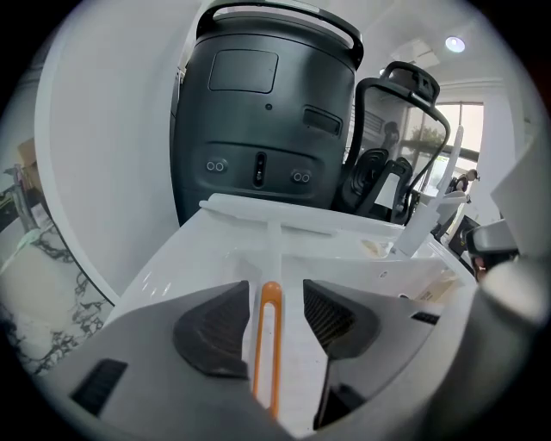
Question: Estimate the camera's range to the large dark rounded housing near (259, 113). It may not be in the frame, in which case answer "None".
Answer: about 25.3 centimetres

Question: Point (287, 266) — depth?
Answer: about 16.7 centimetres

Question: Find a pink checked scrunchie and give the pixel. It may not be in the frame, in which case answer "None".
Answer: None

Question: Measured from the camera, is point (299, 142) farther than point (244, 261)? (yes/no)
Answer: yes

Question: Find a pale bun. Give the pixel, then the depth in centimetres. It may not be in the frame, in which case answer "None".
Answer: None

